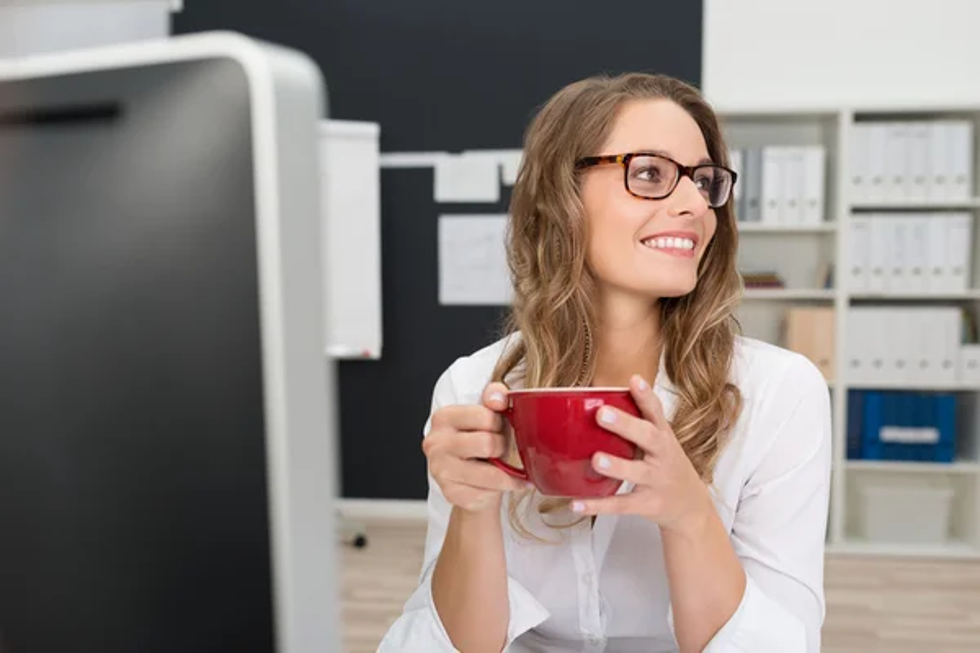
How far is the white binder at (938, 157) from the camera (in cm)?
368.2
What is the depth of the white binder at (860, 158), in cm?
373.6
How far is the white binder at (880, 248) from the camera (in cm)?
372.1
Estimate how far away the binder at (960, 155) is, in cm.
366.8
